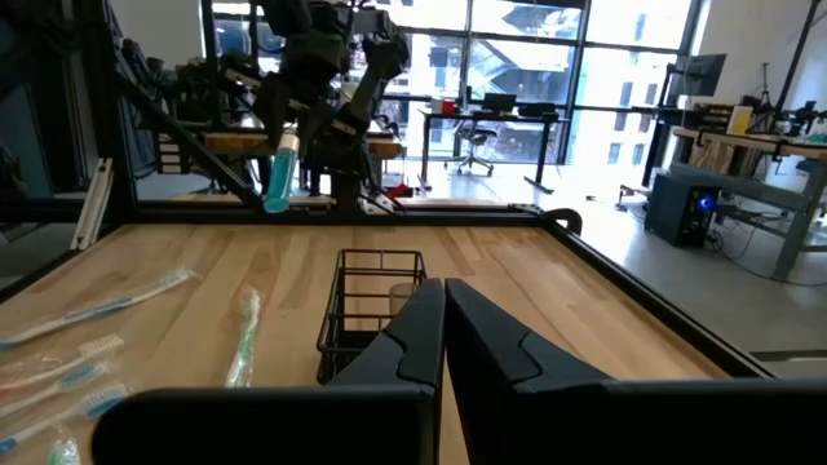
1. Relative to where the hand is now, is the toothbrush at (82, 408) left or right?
Left.
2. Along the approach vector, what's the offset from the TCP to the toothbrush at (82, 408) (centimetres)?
Around 14.6 centimetres to go.
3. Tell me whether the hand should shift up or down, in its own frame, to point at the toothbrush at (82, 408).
Go down.
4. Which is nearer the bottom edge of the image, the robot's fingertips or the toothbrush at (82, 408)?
The toothbrush at (82, 408) is closer to the bottom edge than the robot's fingertips.
